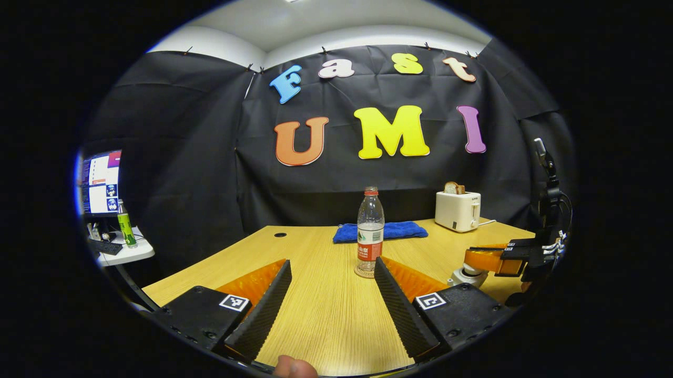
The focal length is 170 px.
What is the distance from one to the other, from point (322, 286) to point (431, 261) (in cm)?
26.1

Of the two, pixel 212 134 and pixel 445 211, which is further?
pixel 212 134

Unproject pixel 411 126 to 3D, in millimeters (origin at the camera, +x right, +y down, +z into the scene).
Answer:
(369, -359, 687)

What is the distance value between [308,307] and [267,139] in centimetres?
87.4

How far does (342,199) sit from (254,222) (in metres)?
0.51

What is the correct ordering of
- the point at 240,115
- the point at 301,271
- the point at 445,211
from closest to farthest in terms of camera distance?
the point at 301,271
the point at 445,211
the point at 240,115

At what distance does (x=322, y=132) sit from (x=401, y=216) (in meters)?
0.58

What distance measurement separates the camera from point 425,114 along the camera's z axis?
67.3 centimetres

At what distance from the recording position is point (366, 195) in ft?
1.10

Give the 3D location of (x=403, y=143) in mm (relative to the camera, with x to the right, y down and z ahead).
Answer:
(315, -257, 696)

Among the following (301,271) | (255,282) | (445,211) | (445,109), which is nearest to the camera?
(255,282)

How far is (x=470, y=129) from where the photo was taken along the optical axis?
0.61m

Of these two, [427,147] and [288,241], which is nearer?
[288,241]

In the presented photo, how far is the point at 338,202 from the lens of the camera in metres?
0.76

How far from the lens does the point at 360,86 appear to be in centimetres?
71.3

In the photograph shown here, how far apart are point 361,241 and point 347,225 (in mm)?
363

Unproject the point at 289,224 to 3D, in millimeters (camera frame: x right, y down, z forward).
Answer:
(-227, 185, 814)

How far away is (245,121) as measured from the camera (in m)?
0.83

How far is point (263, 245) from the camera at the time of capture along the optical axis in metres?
0.52

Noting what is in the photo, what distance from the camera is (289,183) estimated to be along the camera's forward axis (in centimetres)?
78.6

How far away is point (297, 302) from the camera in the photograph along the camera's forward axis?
8.90 inches

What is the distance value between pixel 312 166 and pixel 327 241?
1.310 ft
